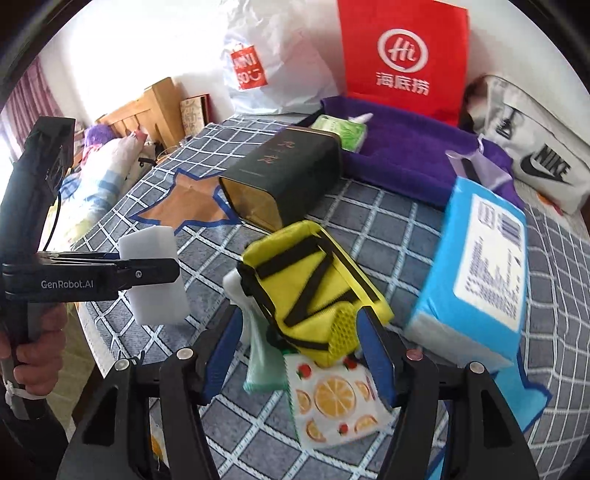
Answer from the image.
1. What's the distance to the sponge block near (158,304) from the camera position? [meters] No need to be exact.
0.15
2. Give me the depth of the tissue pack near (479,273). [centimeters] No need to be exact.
12
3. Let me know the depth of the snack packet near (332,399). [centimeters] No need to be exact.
12
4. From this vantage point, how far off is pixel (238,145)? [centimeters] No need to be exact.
36
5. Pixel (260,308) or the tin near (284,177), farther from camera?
tin near (284,177)
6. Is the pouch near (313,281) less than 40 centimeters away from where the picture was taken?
Yes
